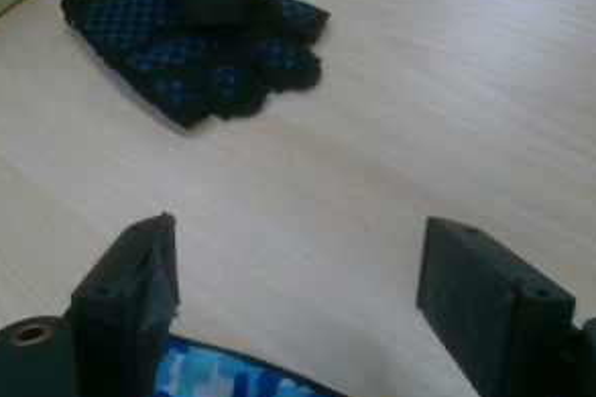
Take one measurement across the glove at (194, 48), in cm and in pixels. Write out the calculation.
Real span ≈ 9.6 cm
Edge pixels: (94, 48), (308, 48)
Span in the image = 308 − 94 = 214 px
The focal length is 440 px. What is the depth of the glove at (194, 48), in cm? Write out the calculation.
Distance from the camera = focal length × real span / span in the image = 440 × 9.6 / 214 = 19.7 cm
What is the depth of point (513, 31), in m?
0.199
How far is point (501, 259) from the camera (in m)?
0.076
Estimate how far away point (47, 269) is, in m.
0.157
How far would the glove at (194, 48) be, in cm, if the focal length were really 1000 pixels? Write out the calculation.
Distance from the camera = focal length × real span / span in the image = 1000 × 9.6 / 214 = 44.9 cm
